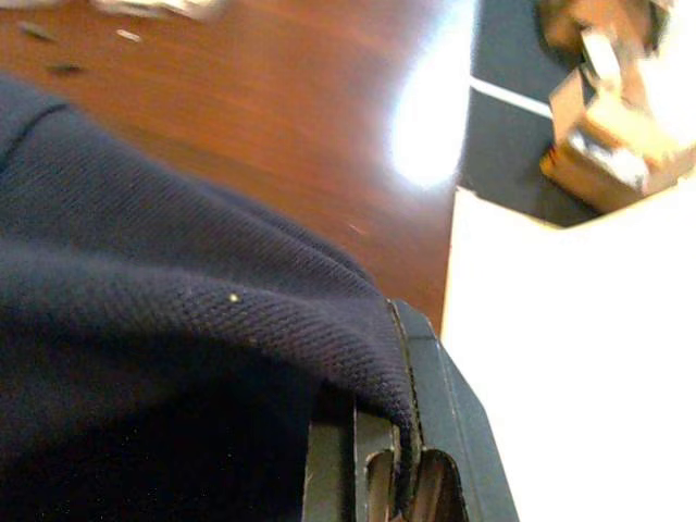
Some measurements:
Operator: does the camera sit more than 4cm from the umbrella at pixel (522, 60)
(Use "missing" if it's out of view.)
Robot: missing
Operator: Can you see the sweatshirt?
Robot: Yes
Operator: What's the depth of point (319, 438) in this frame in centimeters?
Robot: About 6.3cm
